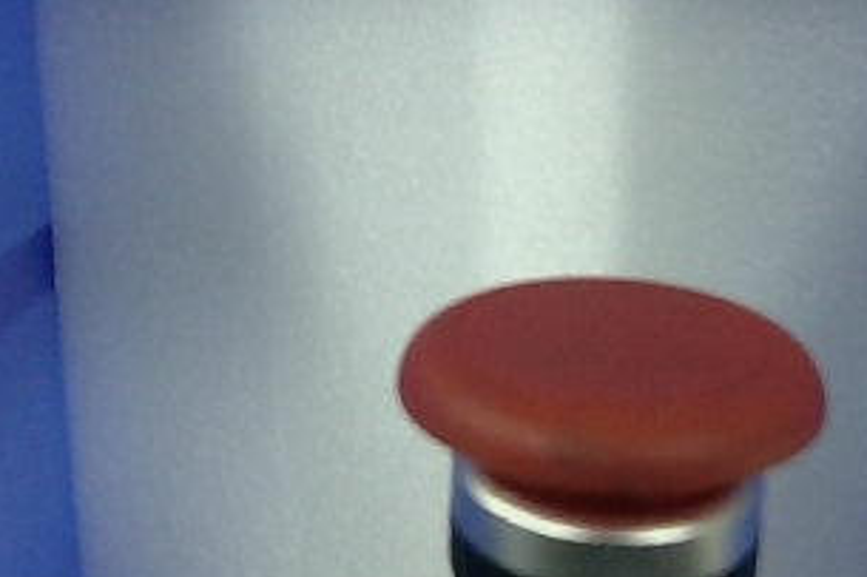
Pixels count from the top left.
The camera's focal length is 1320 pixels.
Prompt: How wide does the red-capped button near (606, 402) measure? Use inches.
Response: 1.7 in

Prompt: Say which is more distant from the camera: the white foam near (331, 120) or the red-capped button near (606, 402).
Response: the white foam

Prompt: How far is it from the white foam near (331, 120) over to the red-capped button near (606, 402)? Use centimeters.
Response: 10.9 cm

